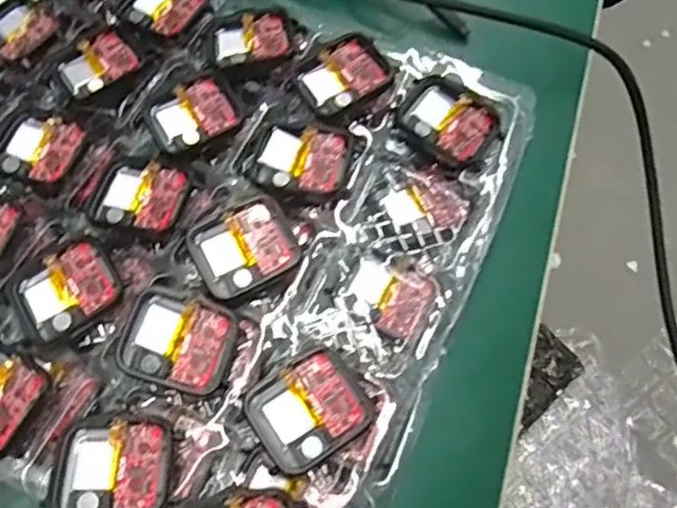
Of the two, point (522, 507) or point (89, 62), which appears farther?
point (522, 507)

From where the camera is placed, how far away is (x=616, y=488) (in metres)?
0.902

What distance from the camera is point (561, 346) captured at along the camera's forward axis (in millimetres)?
961

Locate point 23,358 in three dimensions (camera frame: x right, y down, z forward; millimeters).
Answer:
(-123, 41, 233)

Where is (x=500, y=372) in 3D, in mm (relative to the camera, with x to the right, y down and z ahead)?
(69, 50, 270)

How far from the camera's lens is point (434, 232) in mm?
280

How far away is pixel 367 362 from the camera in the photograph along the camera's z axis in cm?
25.0

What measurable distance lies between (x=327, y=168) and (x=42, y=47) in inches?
6.28

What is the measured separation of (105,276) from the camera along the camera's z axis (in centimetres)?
25.0

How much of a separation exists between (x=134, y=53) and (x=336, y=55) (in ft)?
0.330

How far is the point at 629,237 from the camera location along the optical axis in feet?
3.579

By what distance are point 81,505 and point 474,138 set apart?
8.75 inches

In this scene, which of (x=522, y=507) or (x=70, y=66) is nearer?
(x=70, y=66)

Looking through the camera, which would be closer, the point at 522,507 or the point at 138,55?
the point at 138,55

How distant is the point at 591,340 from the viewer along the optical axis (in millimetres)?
1001

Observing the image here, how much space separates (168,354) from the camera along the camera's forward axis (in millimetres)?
241

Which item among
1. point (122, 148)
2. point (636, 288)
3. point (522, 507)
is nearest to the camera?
point (122, 148)

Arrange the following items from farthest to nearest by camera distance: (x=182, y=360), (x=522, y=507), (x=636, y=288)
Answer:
1. (x=636, y=288)
2. (x=522, y=507)
3. (x=182, y=360)

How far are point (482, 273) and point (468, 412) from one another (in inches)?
2.38

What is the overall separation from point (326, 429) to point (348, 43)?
18.1 cm

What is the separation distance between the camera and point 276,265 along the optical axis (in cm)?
26.0

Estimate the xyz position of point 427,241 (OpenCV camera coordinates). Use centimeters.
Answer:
(3.9, -0.6, 27.4)

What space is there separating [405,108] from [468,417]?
0.141m
